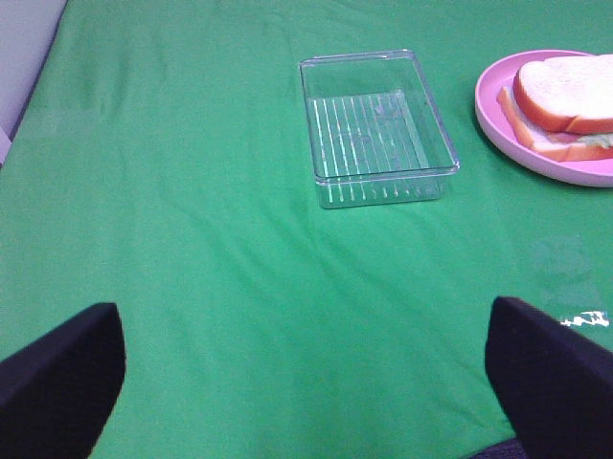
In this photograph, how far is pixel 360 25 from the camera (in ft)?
2.192

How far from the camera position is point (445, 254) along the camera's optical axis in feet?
1.393

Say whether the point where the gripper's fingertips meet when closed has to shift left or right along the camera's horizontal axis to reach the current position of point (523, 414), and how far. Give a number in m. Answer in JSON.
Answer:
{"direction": "right", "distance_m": 0.048}

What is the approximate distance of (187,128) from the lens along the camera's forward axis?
21.24 inches

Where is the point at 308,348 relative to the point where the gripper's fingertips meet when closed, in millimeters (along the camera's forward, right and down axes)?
(251, 3, 79)

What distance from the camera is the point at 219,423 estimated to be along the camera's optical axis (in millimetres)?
339

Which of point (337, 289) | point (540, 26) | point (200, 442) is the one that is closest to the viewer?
point (200, 442)

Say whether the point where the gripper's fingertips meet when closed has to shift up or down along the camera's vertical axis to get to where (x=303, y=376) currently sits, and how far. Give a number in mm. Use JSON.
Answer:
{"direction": "down", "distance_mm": 95}

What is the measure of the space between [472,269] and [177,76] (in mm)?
423

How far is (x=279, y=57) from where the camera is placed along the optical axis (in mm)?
624

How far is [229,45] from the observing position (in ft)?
2.113

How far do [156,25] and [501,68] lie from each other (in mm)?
468

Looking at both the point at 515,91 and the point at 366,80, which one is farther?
the point at 366,80

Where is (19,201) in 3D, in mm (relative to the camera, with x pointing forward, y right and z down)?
(475, -284, -7)

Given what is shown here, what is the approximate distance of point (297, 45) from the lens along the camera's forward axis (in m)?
0.641

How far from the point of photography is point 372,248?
43.1 centimetres

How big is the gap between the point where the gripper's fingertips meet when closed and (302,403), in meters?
0.251

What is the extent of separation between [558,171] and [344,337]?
10.38 inches

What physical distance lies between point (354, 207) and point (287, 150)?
0.349 ft

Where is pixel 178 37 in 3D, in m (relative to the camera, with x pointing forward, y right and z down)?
(0.658, -0.175, -0.237)

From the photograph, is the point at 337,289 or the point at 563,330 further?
the point at 337,289

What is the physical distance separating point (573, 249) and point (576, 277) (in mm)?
30

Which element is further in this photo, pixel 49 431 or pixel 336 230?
pixel 336 230

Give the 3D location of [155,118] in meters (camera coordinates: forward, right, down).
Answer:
(0.551, -0.173, -0.105)

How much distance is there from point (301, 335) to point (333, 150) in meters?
0.213

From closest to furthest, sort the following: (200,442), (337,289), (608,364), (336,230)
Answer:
(608,364)
(200,442)
(337,289)
(336,230)

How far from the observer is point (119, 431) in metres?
0.337
